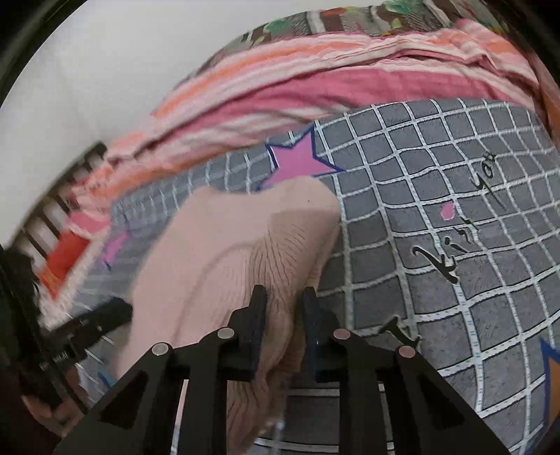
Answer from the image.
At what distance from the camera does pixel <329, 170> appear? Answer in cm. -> 27 cm
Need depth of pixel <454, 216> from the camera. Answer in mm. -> 160 mm
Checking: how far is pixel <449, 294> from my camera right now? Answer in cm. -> 11 cm
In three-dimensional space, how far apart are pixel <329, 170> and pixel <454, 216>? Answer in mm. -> 164 mm
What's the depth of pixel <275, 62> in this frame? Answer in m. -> 0.26 m
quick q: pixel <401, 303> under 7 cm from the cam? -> no
